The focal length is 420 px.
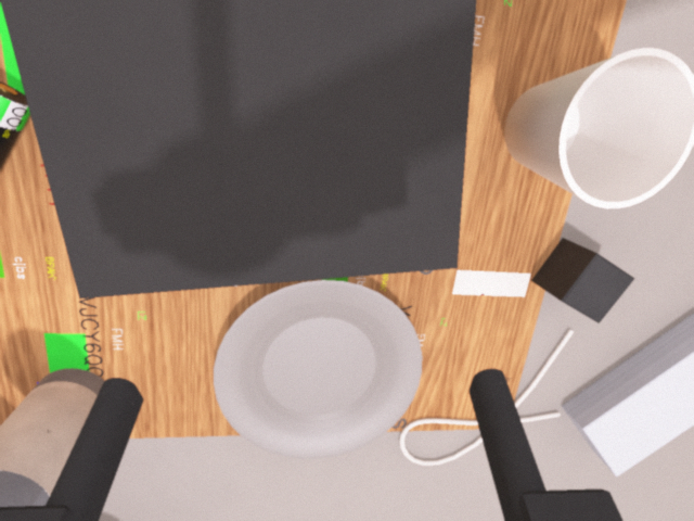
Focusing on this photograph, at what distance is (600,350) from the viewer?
0.35m

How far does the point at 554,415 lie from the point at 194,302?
31.4 centimetres

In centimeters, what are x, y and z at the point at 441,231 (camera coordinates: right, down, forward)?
(5.1, -1.6, 22.6)

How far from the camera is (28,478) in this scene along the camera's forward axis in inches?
8.29

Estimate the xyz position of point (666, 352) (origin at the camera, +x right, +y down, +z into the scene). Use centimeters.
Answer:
(26.3, 7.5, 34.5)

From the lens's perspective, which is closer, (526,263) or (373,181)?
(373,181)

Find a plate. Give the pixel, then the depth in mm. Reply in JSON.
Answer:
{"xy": [318, 369], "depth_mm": 312}

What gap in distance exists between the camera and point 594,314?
11.45 inches

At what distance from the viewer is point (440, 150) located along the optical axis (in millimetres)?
211

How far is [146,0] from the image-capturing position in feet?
0.56

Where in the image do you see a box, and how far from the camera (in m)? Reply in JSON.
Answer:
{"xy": [248, 136], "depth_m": 0.195}

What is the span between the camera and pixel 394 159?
0.21 m

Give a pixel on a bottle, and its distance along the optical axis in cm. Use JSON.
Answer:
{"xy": [43, 435], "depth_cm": 23.3}

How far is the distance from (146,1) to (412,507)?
1.370 feet

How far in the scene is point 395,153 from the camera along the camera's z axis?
0.683 feet

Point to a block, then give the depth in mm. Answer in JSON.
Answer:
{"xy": [582, 279], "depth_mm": 280}

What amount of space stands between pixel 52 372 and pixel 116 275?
5.26 inches

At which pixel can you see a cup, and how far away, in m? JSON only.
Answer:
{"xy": [607, 127], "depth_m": 0.260}

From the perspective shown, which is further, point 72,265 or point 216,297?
point 216,297

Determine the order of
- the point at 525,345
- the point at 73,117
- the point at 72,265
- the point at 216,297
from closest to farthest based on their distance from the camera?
the point at 73,117 < the point at 72,265 < the point at 216,297 < the point at 525,345

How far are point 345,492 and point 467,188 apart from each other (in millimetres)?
275

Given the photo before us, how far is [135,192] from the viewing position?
196 mm
